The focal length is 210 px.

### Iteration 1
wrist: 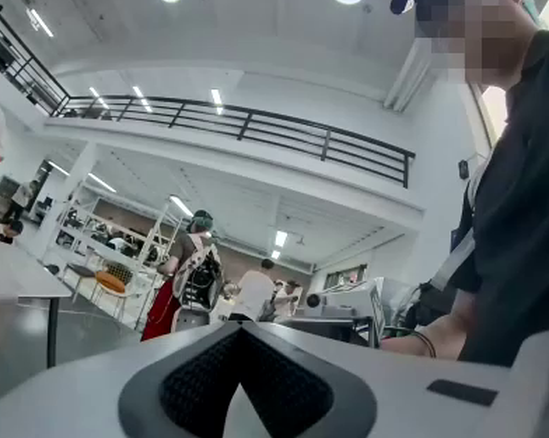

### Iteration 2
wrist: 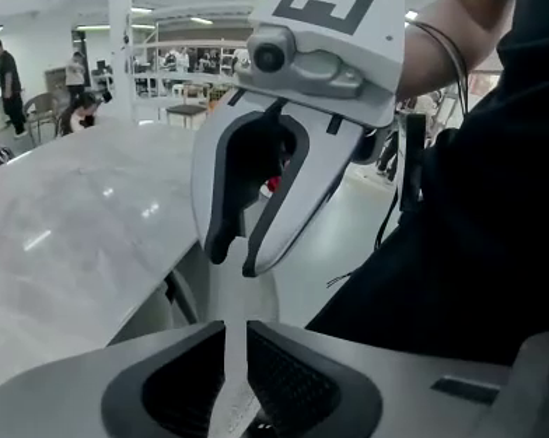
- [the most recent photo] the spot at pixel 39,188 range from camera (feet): 1
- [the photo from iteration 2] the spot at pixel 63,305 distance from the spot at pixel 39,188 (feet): 1
